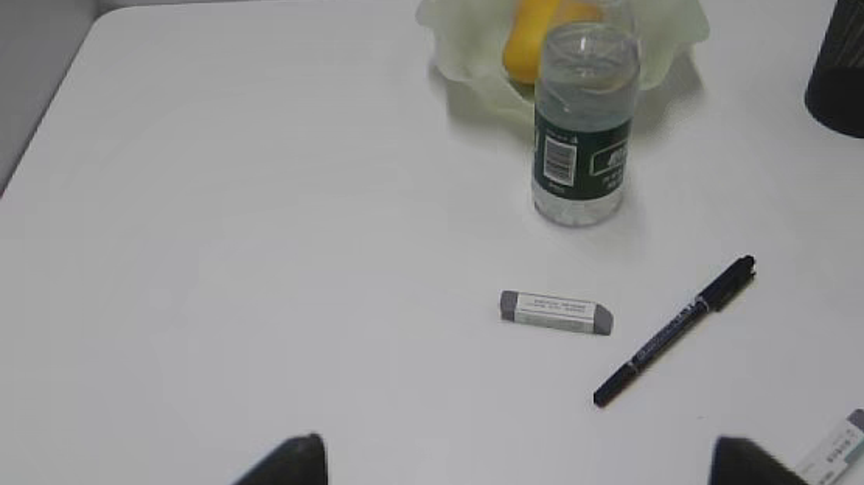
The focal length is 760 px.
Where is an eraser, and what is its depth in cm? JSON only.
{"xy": [571, 314], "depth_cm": 43.4}
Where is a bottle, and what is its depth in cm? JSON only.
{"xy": [588, 69], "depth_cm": 40.9}
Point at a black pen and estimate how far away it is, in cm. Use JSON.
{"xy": [737, 275], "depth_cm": 45.1}
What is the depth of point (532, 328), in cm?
44.0
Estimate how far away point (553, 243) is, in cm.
48.3
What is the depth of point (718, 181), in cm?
51.8
